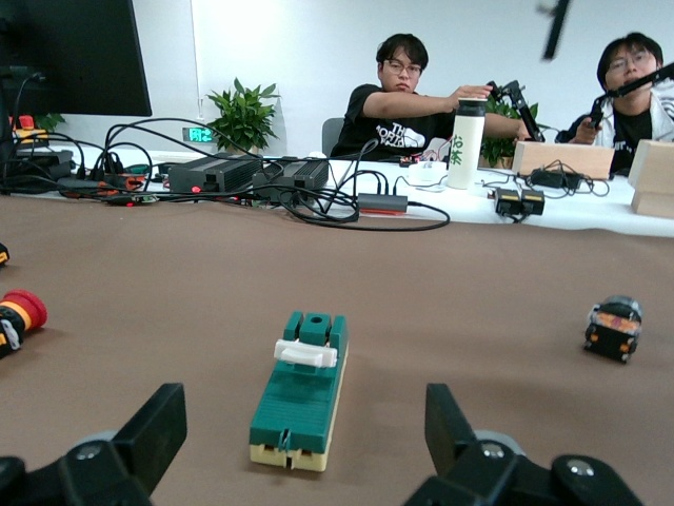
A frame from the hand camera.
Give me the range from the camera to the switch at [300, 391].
254 millimetres

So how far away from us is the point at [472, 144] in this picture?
985 millimetres

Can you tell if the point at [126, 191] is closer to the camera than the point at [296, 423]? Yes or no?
no

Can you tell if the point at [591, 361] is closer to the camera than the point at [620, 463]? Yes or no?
no

